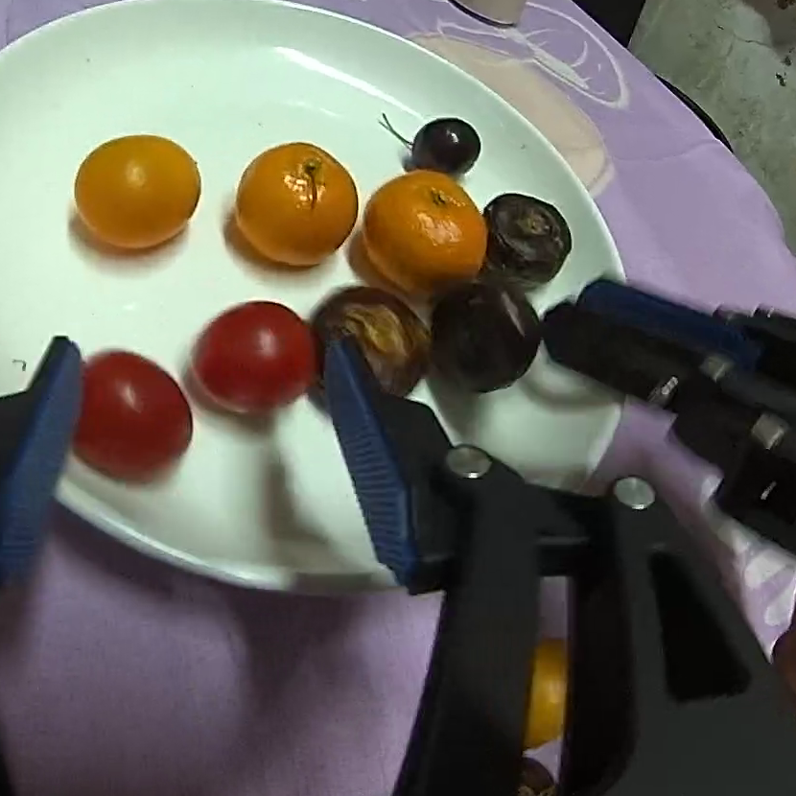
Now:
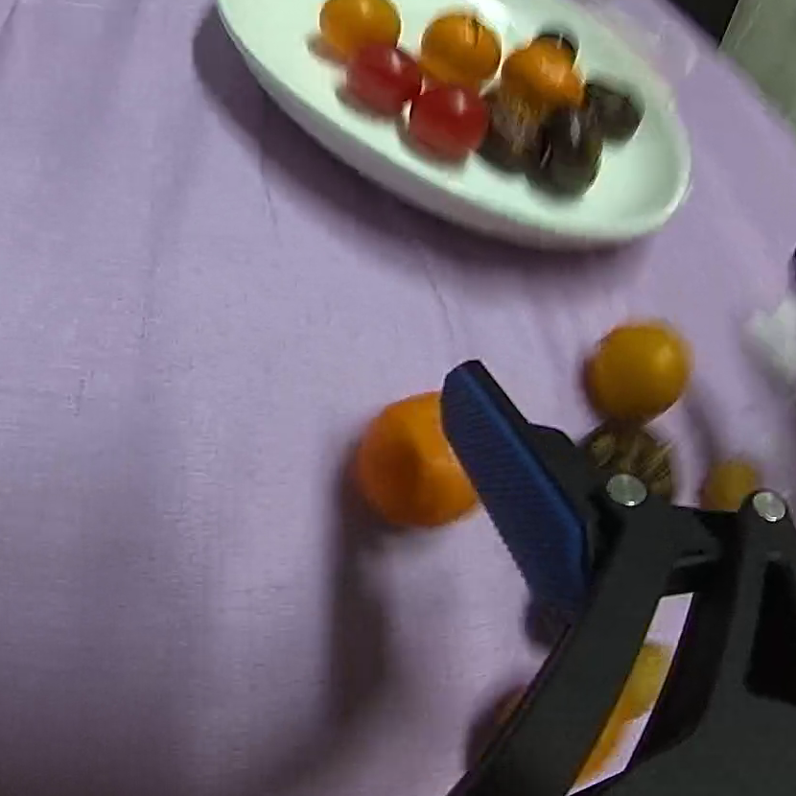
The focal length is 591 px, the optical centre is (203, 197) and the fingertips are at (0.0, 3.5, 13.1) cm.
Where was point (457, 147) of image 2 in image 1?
[266, 411]
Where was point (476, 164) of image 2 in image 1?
[306, 410]
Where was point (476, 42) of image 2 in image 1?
[314, 200]
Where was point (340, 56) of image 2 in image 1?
[106, 246]
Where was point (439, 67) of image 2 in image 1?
[261, 241]
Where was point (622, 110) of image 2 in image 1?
[543, 236]
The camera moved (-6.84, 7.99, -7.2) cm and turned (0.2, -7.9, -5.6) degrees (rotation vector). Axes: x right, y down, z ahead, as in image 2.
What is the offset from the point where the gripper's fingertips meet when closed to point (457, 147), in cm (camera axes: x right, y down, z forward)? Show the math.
Same point in image 1: (266, 411)
Lens distortion: large, but it mostly cancels out here
Corrected for the turn = (266, 411) rotated by (-0.2, 7.9, 5.6) degrees = (328, 427)
Disparity in y = 427 - 147 = 280 px
Pixels from centre = 427 - 197 = 230 px
Depth = (focal length * move down - pixels from centre * move ahead) / disparity = (591 * 7.99 - 230 * (-7.2)) / 280 = (4722.09 - (-1656)) / 280 = 6378.09 / 280 = 22.8 cm
Right of the camera: about 10.5 cm
Down from the camera: about -2.1 cm
Offset = (right, down, depth) - fingertips = (10.5, -2.1, 22.8) - (0.0, 3.5, 13.1) = (10.5, -5.6, 9.7) cm
Between the fingers? no
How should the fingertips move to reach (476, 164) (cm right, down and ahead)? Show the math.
Same point in image 1: (306, 410)
Lens distortion: large, but it mostly cancels out here
Corrected for the turn = (306, 410) rotated by (-0.2, 7.9, 5.6) degrees = (370, 433)
Disparity in y = 433 - 164 = 269 px
Pixels from centre = 433 - 197 = 236 px
Depth = (focal length * move down - pixels from centre * move ahead) / disparity = (591 * 7.99 - 236 * (-7.2)) / 269 = (4722.09 - (-1699.2)) / 269 = 6421.29 / 269 = 23.9 cm
Right of the camera: about 11.9 cm
Down from the camera: about -1.4 cm
Offset = (right, down, depth) - fingertips = (11.9, -1.4, 23.9) - (0.0, 3.5, 13.1) = (11.9, -4.9, 10.8) cm
Between the fingers? no
